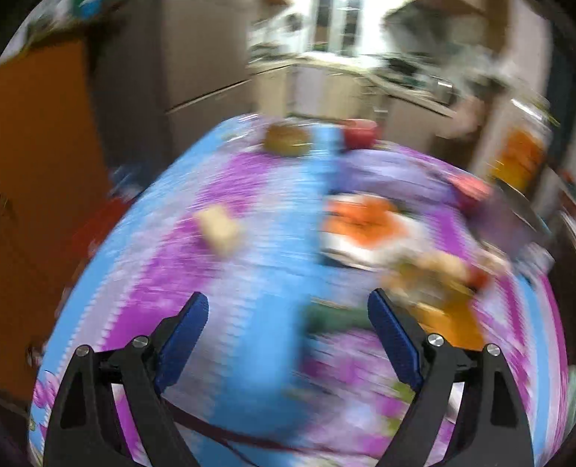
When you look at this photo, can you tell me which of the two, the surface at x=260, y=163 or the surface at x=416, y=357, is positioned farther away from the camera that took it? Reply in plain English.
The surface at x=260, y=163, it's more distant.
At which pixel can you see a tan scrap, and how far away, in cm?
x=220, y=228, 21 cm
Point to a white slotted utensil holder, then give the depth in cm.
I can't tell, because I don't see any white slotted utensil holder.
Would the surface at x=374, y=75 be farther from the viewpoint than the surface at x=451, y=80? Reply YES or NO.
YES
